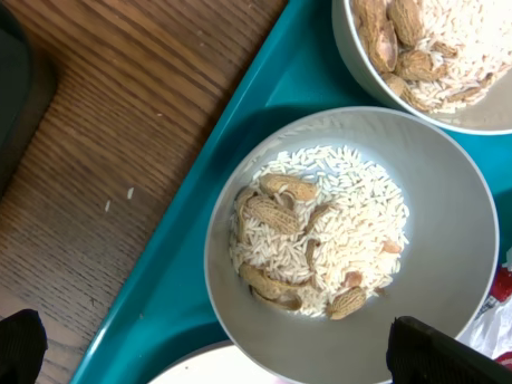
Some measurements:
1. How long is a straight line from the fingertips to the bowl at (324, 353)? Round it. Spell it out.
Ten centimetres.
